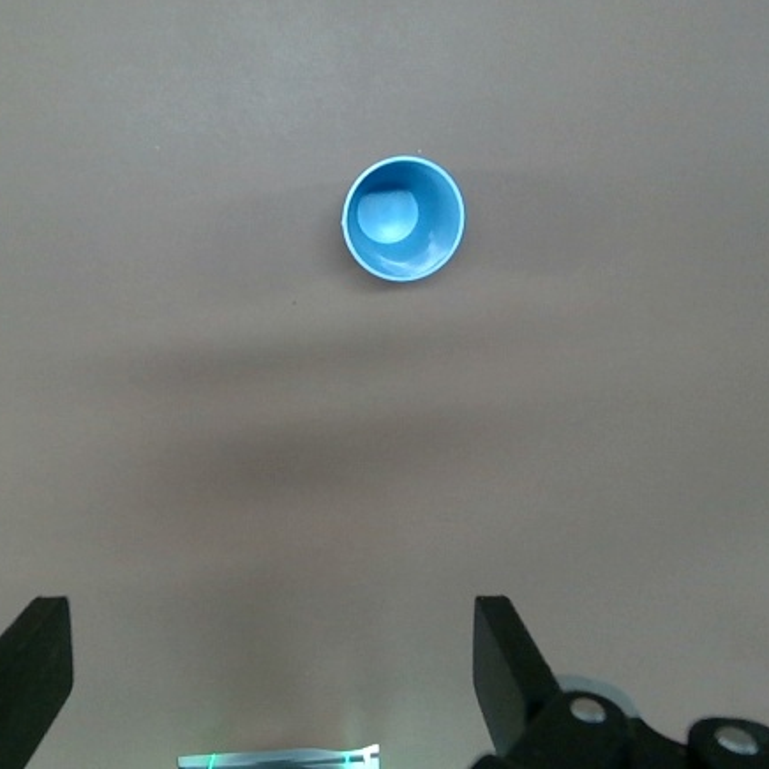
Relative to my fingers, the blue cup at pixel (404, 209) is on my right.
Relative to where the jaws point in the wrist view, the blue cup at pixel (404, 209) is 142 mm up.
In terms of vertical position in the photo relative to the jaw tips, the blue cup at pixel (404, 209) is further up.
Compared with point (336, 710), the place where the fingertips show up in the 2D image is higher.
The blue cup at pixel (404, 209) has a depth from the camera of 535 mm.
